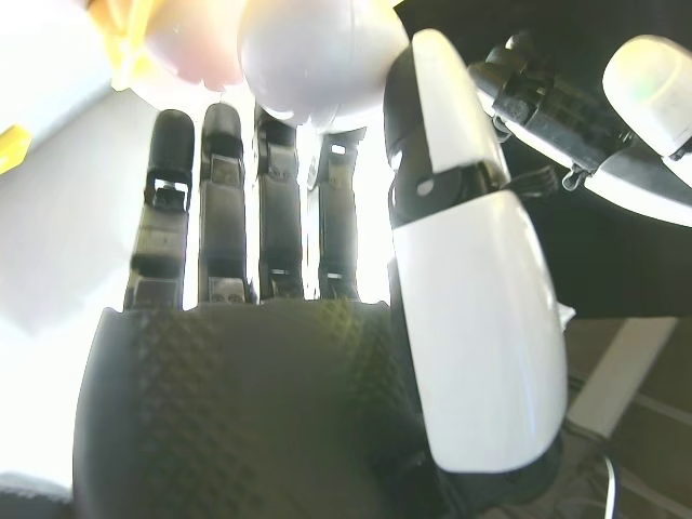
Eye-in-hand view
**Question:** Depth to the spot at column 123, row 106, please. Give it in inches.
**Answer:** 11.2

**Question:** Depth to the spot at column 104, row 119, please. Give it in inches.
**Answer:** 11.1

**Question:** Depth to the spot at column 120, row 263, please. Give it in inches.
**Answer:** 12.0

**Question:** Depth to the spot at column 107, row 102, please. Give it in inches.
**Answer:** 11.0

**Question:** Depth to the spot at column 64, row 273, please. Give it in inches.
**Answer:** 11.3

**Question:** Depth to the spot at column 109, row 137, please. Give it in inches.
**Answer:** 11.2

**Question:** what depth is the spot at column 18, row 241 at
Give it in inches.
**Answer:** 10.6

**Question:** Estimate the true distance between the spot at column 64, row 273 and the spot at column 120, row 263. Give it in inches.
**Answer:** 1.8

